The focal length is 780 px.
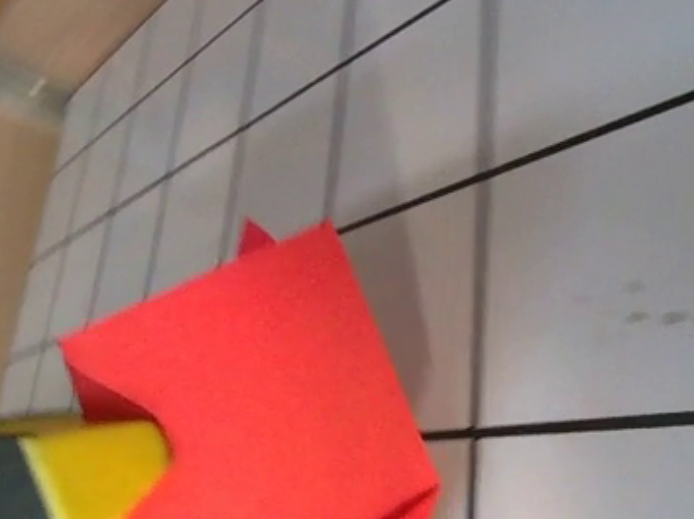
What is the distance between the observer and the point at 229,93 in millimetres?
522

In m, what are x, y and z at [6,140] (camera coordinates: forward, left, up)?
(0.888, 0.392, 0.137)

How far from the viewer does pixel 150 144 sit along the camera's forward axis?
1.998 ft

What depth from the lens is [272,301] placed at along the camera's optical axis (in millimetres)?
234

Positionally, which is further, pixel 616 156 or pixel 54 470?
pixel 616 156

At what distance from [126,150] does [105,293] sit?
5.21 inches

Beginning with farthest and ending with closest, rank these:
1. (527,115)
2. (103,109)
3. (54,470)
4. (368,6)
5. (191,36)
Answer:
1. (103,109)
2. (191,36)
3. (368,6)
4. (527,115)
5. (54,470)

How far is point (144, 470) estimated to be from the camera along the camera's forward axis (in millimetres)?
227

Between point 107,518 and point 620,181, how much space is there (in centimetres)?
19.0

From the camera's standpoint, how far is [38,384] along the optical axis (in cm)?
65.5

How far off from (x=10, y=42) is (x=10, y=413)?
1.323 feet

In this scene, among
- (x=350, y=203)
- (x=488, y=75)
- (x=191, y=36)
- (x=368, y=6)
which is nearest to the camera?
(x=488, y=75)

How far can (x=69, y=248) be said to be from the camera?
697mm

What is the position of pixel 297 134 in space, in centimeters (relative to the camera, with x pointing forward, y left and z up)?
(43.0, 2.7, 6.9)

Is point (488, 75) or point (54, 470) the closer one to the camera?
point (54, 470)

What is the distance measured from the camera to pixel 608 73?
273 mm

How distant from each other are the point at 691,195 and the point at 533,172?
0.064 metres

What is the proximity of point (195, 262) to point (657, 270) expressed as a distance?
31.2 cm

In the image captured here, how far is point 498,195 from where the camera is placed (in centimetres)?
29.6

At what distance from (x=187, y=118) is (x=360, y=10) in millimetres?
194

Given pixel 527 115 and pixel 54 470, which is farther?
pixel 527 115

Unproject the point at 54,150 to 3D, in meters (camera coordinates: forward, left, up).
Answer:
(0.846, 0.321, 0.119)

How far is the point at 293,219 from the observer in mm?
408
